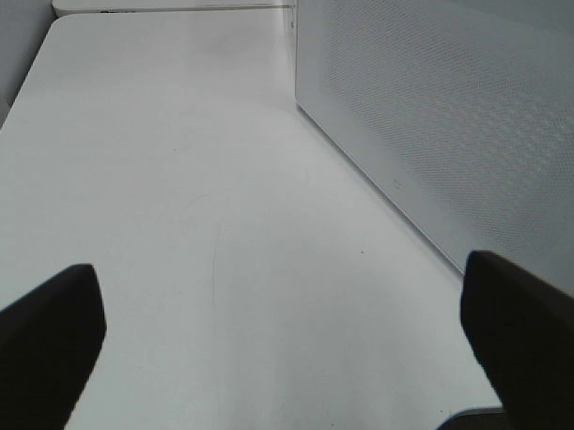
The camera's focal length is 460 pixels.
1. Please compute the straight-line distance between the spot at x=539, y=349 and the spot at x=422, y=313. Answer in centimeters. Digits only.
30.3
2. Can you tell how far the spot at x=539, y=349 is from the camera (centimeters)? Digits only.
9.5
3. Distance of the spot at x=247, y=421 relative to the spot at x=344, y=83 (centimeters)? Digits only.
29.6
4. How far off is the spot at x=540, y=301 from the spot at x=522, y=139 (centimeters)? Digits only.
22.0
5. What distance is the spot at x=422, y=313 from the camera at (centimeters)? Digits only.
38.7
